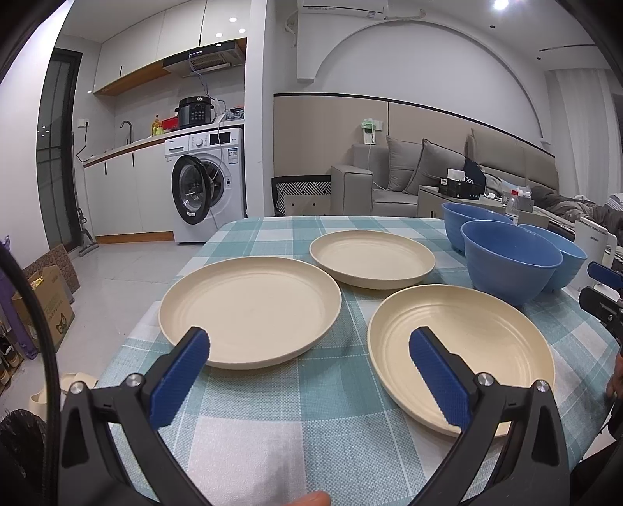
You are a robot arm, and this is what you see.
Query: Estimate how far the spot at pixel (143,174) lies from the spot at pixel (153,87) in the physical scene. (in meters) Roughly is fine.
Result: approx. 1.13 meters
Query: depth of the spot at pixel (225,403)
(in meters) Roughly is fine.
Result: approx. 0.15 meters
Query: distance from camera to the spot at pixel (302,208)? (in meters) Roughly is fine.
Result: approx. 2.21 meters
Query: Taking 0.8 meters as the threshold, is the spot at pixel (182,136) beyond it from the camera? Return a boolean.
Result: true
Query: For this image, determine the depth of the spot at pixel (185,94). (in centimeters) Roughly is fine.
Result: approx. 172 centimeters
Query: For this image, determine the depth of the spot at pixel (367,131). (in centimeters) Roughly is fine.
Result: approx. 186 centimeters
